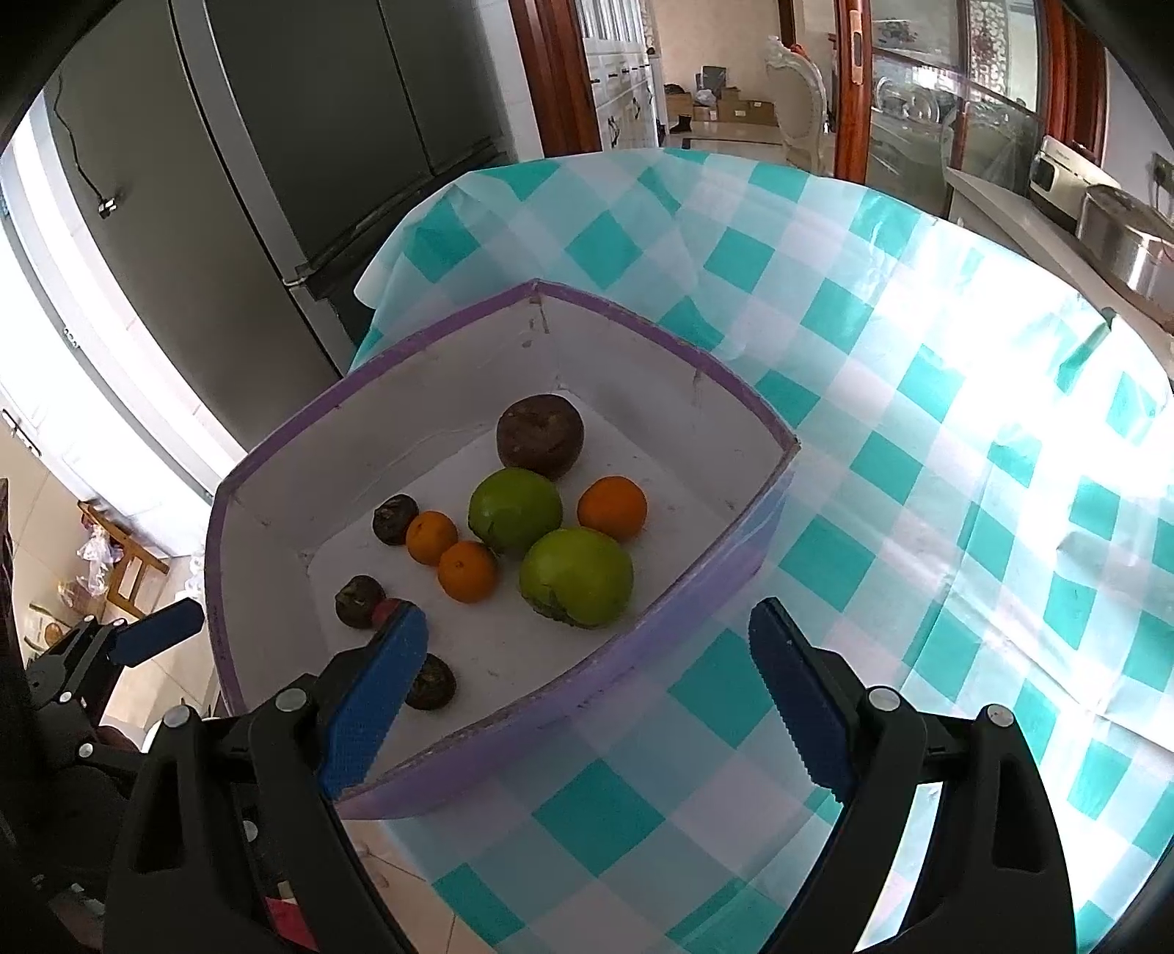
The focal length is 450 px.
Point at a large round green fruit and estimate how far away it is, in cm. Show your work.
Position in the image: (577, 574)
Opposite edges: (523, 560), (631, 591)
Span in pixels = sqrt((631 - 523)**2 + (591 - 560)**2) = 112 px
True span ~ 6.4 cm
Depth = focal length * true span / span in pixels = 450 * 6.4 / 112 = 25.7 cm
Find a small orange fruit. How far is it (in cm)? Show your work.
Position in the image: (613, 505)
Opposite edges: (584, 493), (645, 519)
Span in pixels = sqrt((645 - 584)**2 + (519 - 493)**2) = 66 px
True span ~ 4.3 cm
Depth = focal length * true span / span in pixels = 450 * 4.3 / 66 = 29.3 cm
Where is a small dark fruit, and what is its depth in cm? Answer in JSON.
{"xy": [397, 511], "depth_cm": 32.5}
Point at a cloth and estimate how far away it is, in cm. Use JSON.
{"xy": [976, 534], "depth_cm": 26.5}
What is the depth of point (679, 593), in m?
0.170
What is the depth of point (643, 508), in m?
0.291
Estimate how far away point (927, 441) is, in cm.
32.0
